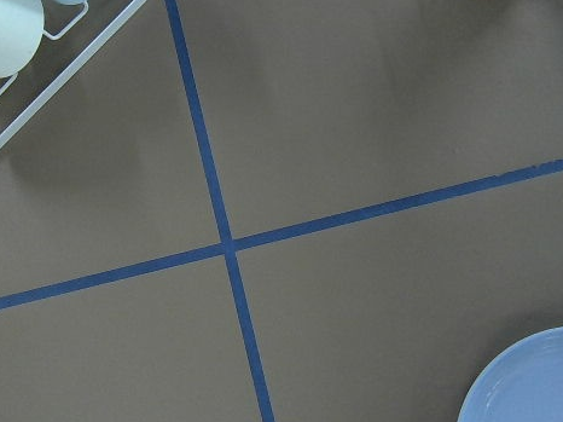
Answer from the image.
Distance of the spot at column 41, row 149 from camera < 110 centimeters? Reply YES or NO.
=> YES
What's the camera depth reading for the spot at column 529, row 215 (centimeters)?
=> 47.9
How far is the spot at column 541, row 207 from the spot at column 319, row 295 (centimeters)?
=> 20.1
